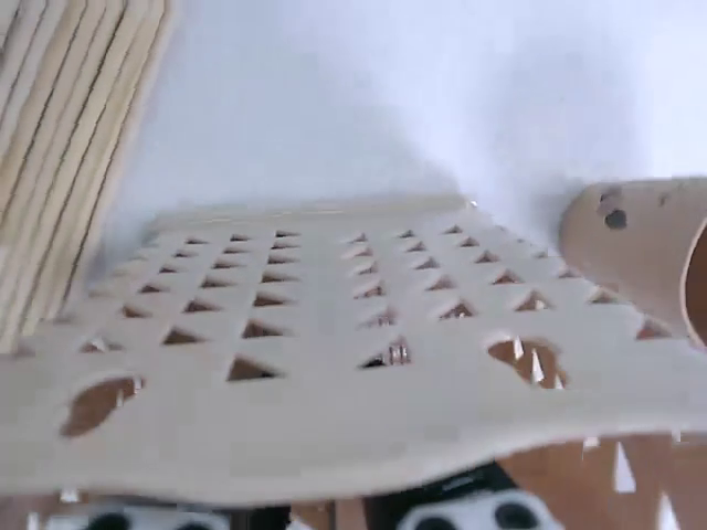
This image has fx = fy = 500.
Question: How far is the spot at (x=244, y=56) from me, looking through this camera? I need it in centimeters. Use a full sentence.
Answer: The depth of the spot at (x=244, y=56) is 18.6 cm.

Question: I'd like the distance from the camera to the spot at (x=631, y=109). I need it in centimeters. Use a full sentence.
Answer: The depth at the spot at (x=631, y=109) is 20.7 cm.

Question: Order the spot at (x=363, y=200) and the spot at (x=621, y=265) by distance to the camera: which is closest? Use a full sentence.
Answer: Looking at the spot at (x=363, y=200) and the spot at (x=621, y=265), the camera sits closer to the spot at (x=621, y=265).

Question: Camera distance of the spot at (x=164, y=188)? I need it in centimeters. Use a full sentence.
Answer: The spot at (x=164, y=188) sits 19.6 cm from the camera.

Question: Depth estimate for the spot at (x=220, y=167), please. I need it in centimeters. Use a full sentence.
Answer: The spot at (x=220, y=167) is at a depth of 19.6 cm.

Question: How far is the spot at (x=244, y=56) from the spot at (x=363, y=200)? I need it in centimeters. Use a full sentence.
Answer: The spot at (x=244, y=56) and the spot at (x=363, y=200) are 7.0 cm apart.

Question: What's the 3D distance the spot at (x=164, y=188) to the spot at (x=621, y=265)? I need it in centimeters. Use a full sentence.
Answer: Taking depth into account, the spot at (x=164, y=188) and the spot at (x=621, y=265) are 17.0 cm apart.

